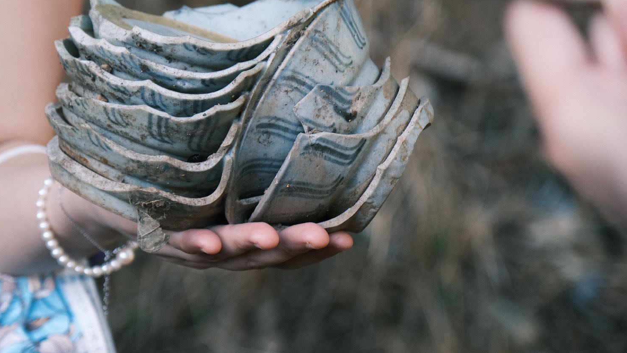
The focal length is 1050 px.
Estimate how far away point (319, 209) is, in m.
0.52
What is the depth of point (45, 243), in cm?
58.8
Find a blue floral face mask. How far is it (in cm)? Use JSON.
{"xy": [1, 319], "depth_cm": 61.9}
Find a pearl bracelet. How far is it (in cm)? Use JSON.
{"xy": [64, 258], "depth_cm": 59.0}
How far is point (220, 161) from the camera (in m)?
0.50
